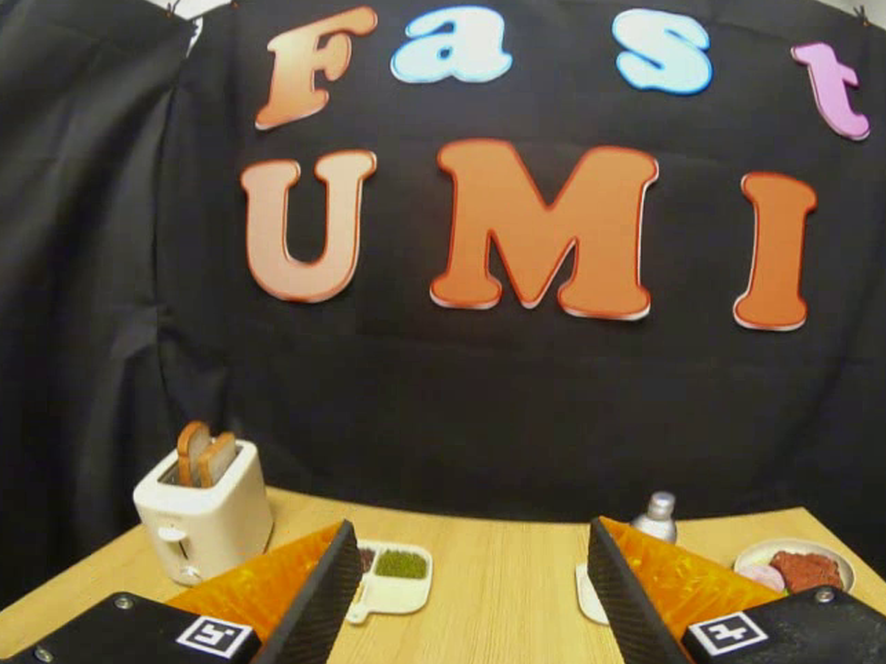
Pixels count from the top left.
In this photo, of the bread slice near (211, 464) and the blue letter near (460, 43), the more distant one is the blue letter.
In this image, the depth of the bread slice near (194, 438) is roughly 49.1 cm.
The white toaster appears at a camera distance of 40.2 cm.
